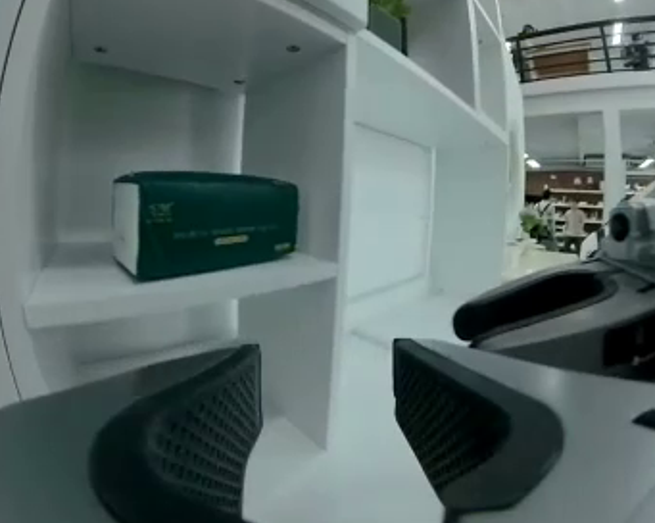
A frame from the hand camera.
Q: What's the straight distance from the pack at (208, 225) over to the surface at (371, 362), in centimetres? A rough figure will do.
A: 46 cm.
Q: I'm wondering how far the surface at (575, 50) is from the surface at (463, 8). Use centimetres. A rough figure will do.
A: 517 cm.
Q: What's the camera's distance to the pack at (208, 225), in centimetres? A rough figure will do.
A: 22 cm.
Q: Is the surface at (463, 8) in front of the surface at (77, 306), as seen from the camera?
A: No.
